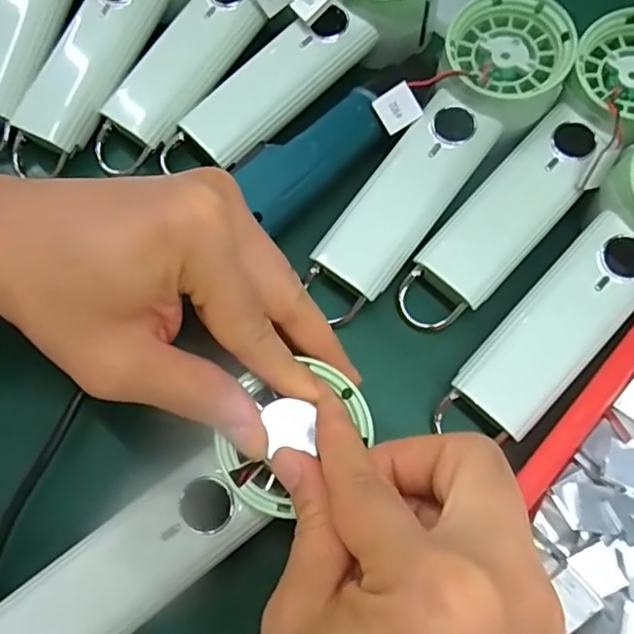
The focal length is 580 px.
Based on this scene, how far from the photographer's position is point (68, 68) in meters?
0.313

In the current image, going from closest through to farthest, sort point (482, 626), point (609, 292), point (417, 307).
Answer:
point (482, 626) → point (609, 292) → point (417, 307)

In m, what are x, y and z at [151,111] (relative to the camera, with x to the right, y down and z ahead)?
(-0.093, -0.115, 0.315)

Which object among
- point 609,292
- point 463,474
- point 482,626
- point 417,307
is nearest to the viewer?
point 482,626

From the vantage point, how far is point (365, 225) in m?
0.293

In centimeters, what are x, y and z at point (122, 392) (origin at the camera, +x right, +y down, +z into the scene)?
(-6.7, 2.6, 19.5)

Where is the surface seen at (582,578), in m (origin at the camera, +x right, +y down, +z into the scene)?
(0.113, 0.111, 0.253)

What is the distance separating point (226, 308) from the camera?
20.0cm

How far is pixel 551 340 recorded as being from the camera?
0.908 feet

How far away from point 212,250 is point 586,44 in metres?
0.237

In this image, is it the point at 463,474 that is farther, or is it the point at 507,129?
the point at 507,129

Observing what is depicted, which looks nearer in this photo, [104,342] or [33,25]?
[104,342]

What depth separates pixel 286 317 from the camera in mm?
233

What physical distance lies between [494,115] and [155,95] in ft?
0.602

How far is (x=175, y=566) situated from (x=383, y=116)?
238 millimetres

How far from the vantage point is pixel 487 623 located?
0.449 feet

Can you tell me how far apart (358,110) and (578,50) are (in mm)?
112

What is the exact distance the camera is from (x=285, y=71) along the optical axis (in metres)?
0.313

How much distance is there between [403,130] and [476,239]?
71 millimetres

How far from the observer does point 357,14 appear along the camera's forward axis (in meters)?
0.317

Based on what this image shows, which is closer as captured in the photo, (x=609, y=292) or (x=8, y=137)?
(x=609, y=292)

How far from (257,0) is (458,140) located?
0.136 m

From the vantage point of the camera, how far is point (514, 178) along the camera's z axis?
0.300 meters
